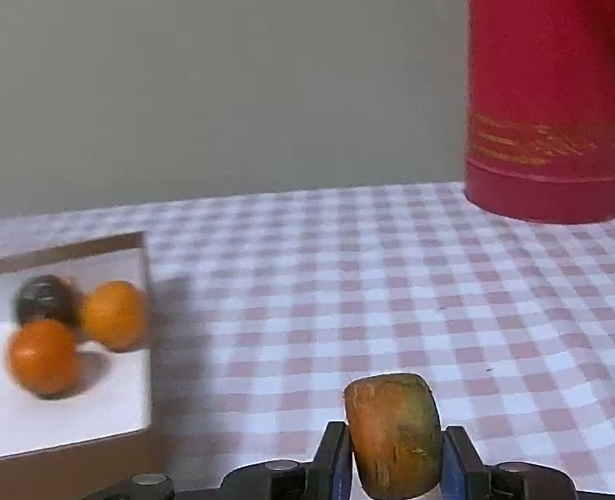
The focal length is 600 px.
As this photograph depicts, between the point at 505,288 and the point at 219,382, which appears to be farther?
the point at 505,288

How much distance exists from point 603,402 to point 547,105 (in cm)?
26.0

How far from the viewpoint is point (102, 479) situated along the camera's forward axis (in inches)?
7.92

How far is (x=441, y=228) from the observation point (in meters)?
0.47

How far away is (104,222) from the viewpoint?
559mm

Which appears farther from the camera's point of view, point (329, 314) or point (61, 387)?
point (329, 314)

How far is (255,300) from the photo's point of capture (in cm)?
38.7

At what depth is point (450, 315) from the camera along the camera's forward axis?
13.57 inches

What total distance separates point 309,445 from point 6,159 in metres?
0.55

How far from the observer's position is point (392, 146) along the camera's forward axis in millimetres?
604

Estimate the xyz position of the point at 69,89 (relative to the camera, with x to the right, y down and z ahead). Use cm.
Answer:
(-25.9, -17.3, 60.0)

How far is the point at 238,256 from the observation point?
452mm

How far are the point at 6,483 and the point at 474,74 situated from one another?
0.45m

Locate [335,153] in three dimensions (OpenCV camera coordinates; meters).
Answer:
(0.027, -0.098, 0.611)

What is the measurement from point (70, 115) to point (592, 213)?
527 millimetres

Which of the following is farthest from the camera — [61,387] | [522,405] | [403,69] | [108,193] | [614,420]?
[108,193]

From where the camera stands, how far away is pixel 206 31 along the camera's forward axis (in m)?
0.57

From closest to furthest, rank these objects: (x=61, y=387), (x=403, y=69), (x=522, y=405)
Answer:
(x=522, y=405) → (x=61, y=387) → (x=403, y=69)

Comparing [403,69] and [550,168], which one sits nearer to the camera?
[550,168]

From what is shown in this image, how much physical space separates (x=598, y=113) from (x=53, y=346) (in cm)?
41.2

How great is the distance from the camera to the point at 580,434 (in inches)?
9.30

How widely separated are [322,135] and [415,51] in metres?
0.13

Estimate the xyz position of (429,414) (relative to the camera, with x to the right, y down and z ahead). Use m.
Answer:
(0.030, 0.040, 0.143)
